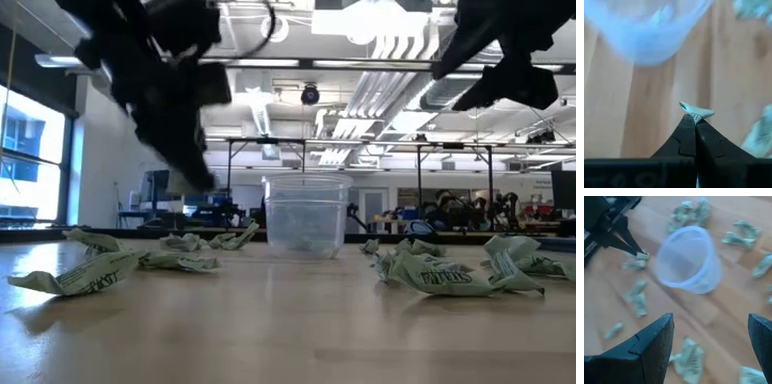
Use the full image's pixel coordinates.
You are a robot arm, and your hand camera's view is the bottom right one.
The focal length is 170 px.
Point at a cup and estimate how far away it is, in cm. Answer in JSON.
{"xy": [686, 258], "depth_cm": 34.1}
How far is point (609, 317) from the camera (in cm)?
44.1
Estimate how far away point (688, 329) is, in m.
0.32
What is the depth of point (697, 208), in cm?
39.0
